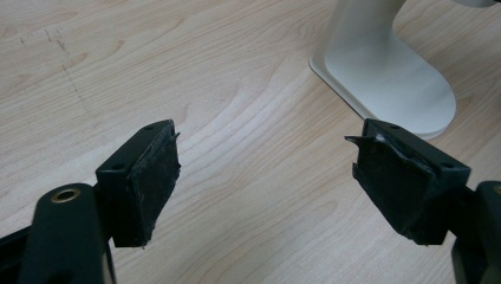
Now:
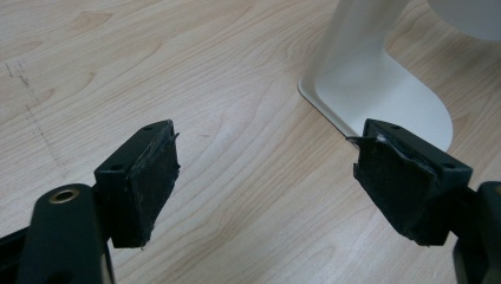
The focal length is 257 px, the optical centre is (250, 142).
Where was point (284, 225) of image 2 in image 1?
[291, 180]
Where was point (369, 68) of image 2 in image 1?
[377, 47]
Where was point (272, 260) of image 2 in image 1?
[278, 209]
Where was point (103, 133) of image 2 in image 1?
[129, 92]
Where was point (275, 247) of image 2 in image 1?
[282, 199]
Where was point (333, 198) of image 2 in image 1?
[338, 160]
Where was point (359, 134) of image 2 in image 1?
[365, 105]
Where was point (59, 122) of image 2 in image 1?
[91, 81]
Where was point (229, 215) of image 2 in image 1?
[241, 169]
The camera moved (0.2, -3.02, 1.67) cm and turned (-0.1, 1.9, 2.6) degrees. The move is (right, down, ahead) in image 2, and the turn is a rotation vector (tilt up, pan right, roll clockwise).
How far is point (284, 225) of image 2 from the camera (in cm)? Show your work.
In image 1: (291, 180)
Lens distortion: small
Without the rotation = (291, 180) rotated by (0.1, -1.9, -2.6) degrees = (284, 178)
Shift in y = 178 - 225 = -47 px
Pixels from centre = 178 - 142 = 36 px
Depth = (focal length * move down - pixels from centre * move ahead) / shift = (257 * (-3.02) - 36 * 1.67) / (-47) = (-776.14 - 60.12) / (-47) = -836.26 / (-47) = 17.8 cm
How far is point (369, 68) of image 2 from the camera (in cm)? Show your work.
In image 1: (377, 47)
Lens distortion: small
Without the rotation = (377, 47) rotated by (0.1, -1.9, -2.6) degrees = (362, 43)
Shift in y = 43 - 68 = -25 px
Pixels from centre = 43 - 142 = -99 px
Depth = (focal length * move down - pixels from centre * move ahead) / shift = (257 * (-3.02) - (-99) * 1.67) / (-25) = (-776.14 - (-165.33)) / (-25) = -610.81 / (-25) = 24.4 cm
